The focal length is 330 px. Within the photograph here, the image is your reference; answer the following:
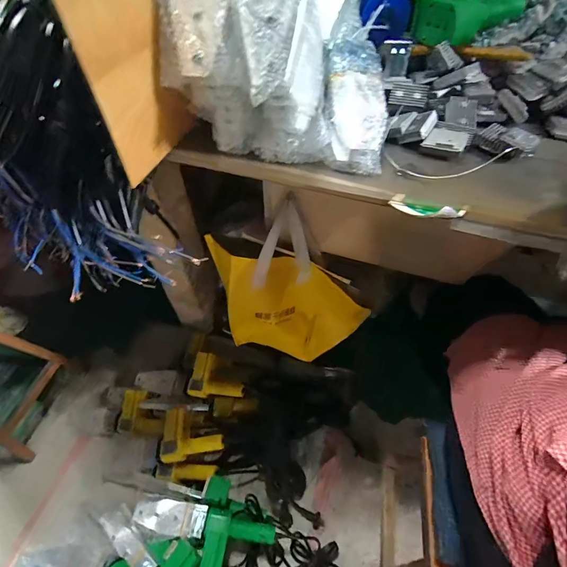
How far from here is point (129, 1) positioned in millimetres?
273

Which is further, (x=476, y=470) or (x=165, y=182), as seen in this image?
(x=165, y=182)

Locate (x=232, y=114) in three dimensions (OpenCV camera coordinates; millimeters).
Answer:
(-55, -184, 358)

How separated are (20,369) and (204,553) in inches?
31.23

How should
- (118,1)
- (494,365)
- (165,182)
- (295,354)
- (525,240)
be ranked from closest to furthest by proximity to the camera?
(118,1) → (525,240) → (494,365) → (165,182) → (295,354)

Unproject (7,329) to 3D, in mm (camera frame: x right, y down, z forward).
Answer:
(-717, 119, 855)

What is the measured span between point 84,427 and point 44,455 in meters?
0.119

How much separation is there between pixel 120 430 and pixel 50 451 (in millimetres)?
226

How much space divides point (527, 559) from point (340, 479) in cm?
62.9

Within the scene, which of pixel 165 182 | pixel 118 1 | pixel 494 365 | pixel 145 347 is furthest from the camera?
pixel 145 347

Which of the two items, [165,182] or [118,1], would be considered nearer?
[118,1]

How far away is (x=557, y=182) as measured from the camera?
0.362m

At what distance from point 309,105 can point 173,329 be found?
0.956m

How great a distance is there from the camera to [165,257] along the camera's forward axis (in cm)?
39.5

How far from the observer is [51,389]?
0.967 metres

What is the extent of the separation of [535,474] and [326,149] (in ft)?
1.227

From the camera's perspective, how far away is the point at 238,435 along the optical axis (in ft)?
2.838

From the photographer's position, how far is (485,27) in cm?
45.4

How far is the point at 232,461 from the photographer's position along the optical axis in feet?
2.821

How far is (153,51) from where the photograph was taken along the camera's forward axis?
1.002ft

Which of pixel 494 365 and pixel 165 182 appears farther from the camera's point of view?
pixel 165 182

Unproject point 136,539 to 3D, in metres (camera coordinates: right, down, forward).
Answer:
(-0.297, 0.517, 0.666)

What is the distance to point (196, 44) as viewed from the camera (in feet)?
0.970
